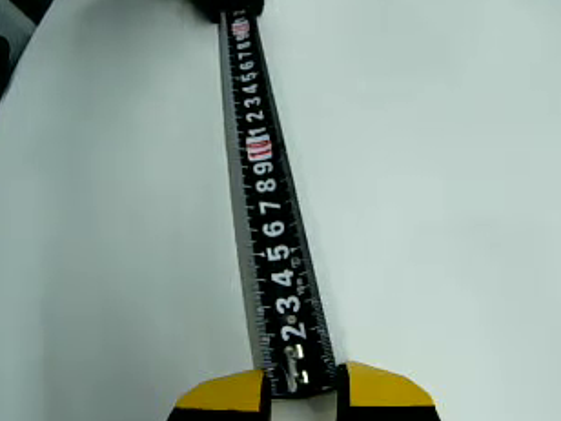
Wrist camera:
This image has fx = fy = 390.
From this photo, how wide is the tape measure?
About 1.0 inches.
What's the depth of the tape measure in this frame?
About 5.2 inches.
